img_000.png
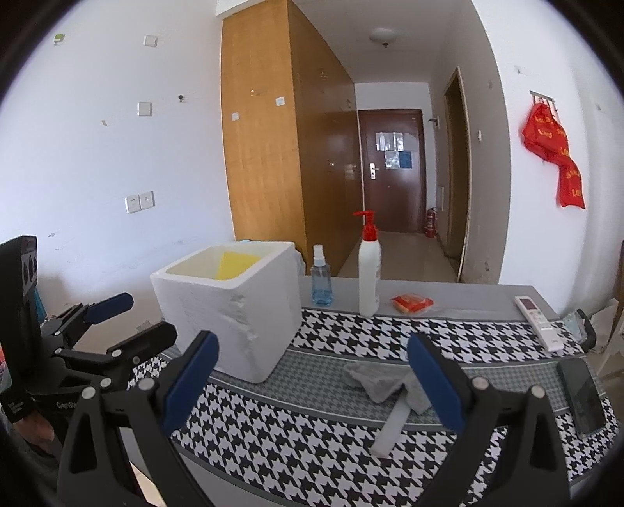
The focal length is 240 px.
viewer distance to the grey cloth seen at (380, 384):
28 centimetres
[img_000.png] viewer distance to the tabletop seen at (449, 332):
37 centimetres
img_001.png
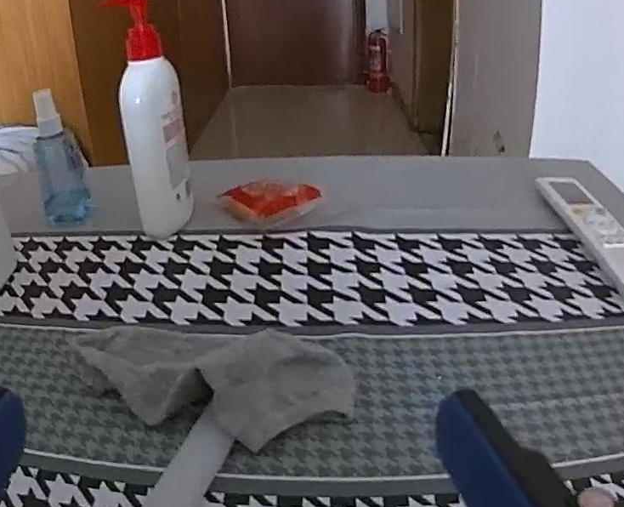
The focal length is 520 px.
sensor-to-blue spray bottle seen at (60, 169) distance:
43 centimetres
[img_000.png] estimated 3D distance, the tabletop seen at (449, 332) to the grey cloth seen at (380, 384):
19 centimetres
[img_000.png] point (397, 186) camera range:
350 centimetres
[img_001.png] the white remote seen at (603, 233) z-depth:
39 centimetres
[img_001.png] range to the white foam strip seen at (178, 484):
22 centimetres
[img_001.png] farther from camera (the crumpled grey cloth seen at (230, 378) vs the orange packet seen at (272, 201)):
The orange packet
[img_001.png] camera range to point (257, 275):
38 centimetres
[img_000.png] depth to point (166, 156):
108 centimetres
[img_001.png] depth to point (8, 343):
31 centimetres
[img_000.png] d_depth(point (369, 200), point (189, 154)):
249 centimetres
